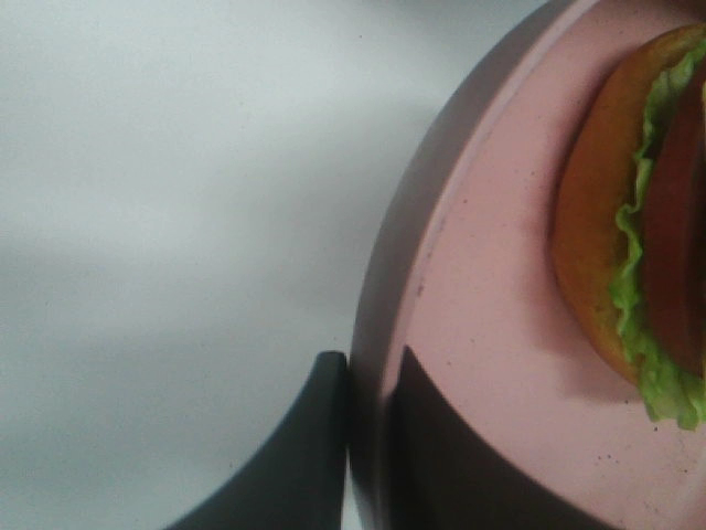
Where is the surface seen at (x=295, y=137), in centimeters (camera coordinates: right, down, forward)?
(-2.4, -4.5, 22.9)

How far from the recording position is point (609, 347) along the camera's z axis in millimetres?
138

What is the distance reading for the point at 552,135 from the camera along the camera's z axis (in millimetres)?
134

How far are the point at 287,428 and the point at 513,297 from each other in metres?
0.075

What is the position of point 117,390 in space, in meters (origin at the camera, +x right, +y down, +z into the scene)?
(-0.092, 0.057, 0.217)

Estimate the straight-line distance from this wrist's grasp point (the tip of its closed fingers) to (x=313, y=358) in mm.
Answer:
148

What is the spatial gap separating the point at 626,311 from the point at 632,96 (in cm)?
5.0

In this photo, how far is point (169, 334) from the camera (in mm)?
222

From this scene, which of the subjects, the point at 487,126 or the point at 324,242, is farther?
the point at 324,242

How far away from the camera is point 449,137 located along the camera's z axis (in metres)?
0.096

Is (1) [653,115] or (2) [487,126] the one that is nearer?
(2) [487,126]

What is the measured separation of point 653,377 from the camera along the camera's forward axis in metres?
0.136

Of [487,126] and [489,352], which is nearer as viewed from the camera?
[487,126]

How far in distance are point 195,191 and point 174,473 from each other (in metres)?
0.123

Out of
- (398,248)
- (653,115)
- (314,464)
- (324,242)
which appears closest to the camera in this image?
(314,464)

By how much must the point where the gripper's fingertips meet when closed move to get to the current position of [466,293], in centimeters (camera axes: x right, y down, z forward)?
(2.6, -2.0, 1.0)

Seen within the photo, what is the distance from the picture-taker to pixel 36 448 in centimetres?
20.5

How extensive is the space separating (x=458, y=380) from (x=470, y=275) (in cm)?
2.6

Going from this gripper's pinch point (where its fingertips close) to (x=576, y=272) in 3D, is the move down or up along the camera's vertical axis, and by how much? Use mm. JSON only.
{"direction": "up", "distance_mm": 25}

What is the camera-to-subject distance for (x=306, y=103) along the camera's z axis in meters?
0.229

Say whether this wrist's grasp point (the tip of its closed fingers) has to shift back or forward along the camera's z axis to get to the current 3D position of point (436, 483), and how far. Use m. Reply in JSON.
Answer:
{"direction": "back", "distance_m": 0.050}

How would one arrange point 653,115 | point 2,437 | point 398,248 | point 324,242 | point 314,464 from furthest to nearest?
point 324,242 → point 2,437 → point 653,115 → point 398,248 → point 314,464

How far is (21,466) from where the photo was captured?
0.203 m

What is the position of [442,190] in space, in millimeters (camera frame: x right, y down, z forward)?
(14, -9, 88)

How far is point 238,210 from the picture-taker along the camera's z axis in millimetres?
224

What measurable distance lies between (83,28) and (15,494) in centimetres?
16.8

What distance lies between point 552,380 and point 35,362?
0.173m
